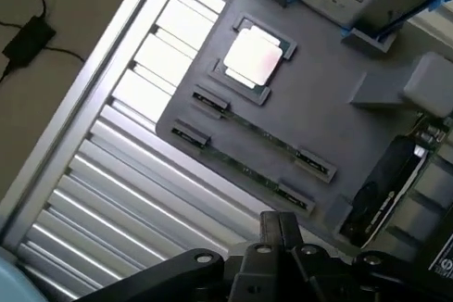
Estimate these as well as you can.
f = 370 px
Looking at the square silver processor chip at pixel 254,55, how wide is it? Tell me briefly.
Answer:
Maybe 4.3 centimeters.
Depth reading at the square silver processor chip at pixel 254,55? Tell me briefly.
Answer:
Approximately 32.0 centimeters.
